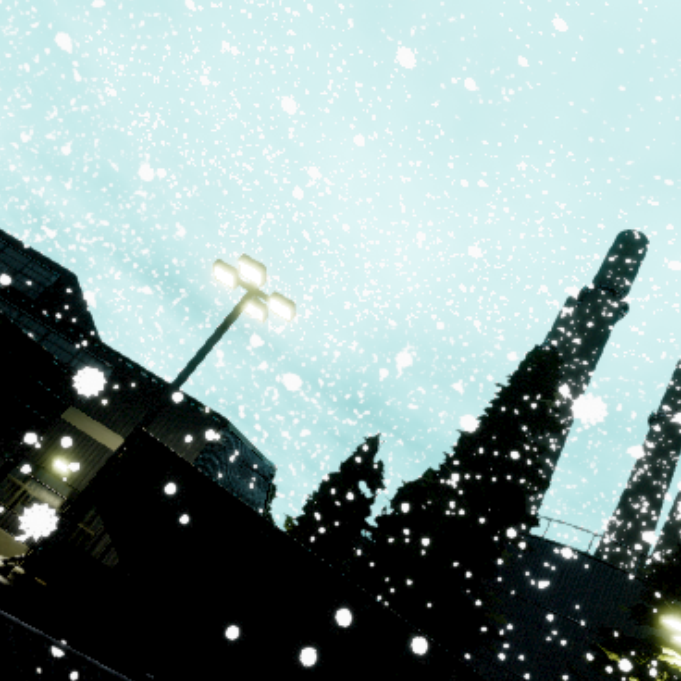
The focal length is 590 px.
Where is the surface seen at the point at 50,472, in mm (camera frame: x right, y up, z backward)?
(-8690, -4058, -17684)

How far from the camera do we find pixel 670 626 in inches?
693

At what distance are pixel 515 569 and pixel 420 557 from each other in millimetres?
6485

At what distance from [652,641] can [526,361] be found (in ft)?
40.0

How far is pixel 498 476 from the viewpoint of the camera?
23.2m

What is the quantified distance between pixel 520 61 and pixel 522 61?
1.1 inches

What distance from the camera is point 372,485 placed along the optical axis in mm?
20108

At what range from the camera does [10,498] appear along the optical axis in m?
17.3

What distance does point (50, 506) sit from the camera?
17299mm

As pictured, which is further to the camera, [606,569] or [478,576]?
[606,569]

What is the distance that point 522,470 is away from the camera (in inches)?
970

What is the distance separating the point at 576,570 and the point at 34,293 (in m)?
25.9

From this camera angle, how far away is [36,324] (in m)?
20.2

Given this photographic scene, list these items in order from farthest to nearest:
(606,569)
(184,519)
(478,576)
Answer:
(606,569), (478,576), (184,519)

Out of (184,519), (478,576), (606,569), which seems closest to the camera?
(184,519)

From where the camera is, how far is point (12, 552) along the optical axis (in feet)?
53.9

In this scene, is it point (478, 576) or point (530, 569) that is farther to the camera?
point (530, 569)

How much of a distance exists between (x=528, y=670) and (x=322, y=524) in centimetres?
1268

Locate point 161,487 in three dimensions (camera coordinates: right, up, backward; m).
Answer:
(-2.86, -2.41, -9.40)

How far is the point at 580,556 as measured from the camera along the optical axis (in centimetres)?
2582

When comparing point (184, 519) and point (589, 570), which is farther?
point (589, 570)

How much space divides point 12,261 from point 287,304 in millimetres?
15311

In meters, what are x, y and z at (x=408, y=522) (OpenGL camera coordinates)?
(3.00, -8.10, -25.28)
